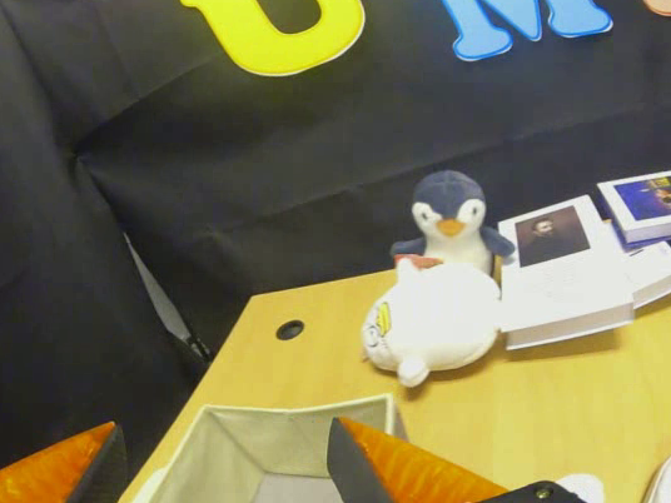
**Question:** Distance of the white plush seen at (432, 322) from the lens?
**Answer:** 483 millimeters.

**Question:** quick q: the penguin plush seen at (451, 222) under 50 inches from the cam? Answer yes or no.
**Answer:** Yes.

